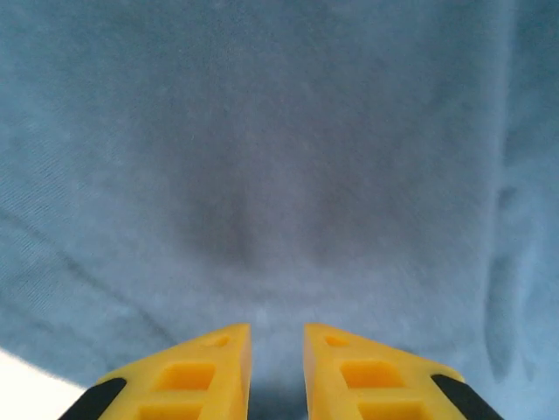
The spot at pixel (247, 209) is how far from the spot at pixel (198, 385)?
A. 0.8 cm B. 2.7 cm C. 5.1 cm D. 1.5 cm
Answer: C. 5.1 cm
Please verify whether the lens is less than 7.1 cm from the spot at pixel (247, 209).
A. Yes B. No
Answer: B. No
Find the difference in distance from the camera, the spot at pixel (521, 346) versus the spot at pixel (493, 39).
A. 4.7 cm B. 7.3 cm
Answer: B. 7.3 cm
